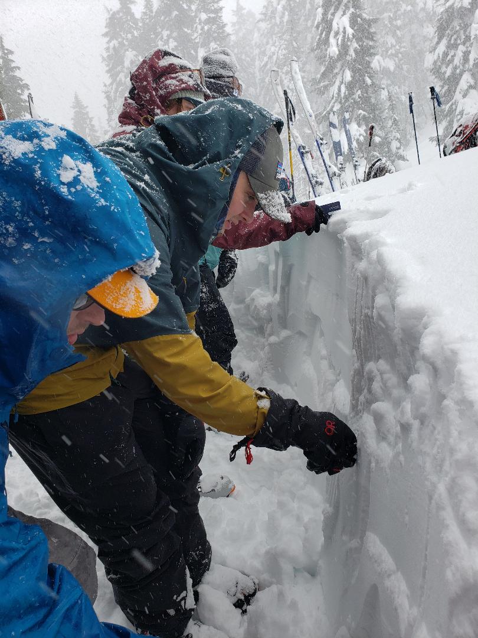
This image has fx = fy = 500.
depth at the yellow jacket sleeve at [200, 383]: 115 cm.
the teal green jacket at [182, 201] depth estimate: 120 cm.
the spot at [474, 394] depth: 81 cm.
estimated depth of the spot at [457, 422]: 84 cm.
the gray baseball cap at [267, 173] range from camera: 132 cm.
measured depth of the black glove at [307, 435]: 122 cm.
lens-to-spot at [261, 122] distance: 126 cm.
